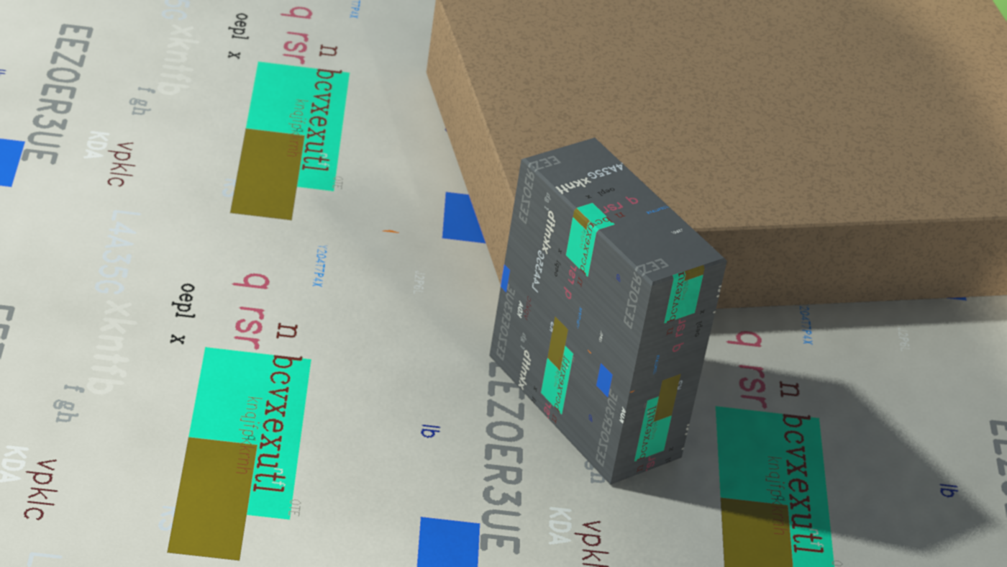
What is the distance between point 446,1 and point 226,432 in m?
0.219

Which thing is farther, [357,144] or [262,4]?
[262,4]

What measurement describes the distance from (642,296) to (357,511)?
0.362 ft

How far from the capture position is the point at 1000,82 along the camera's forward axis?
37.77 inches

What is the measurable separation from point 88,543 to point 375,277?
0.161 metres

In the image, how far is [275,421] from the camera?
816 millimetres

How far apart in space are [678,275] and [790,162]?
5.80 inches

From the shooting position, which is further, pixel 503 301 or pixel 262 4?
pixel 262 4

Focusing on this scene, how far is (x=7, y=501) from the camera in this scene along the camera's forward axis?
773 mm

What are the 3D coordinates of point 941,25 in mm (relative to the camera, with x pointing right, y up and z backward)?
(167, 98, -986)

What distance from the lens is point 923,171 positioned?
90.7 centimetres

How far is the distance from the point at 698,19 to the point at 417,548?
277mm

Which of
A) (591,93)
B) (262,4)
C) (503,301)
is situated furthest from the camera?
(262,4)

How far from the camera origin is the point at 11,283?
852 mm

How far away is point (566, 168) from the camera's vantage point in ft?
2.630

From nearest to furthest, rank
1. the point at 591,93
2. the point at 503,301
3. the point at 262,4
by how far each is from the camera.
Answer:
the point at 503,301, the point at 591,93, the point at 262,4

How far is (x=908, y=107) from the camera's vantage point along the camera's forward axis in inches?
36.93

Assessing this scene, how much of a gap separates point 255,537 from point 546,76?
0.230m

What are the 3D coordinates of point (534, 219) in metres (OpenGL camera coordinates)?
(0.010, 0.020, -0.807)

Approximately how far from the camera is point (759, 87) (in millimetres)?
936

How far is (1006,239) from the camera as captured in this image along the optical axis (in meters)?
0.898

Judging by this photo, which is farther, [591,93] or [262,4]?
[262,4]

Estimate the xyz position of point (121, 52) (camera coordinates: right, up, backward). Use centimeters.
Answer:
(-14.2, 8.6, -96.5)
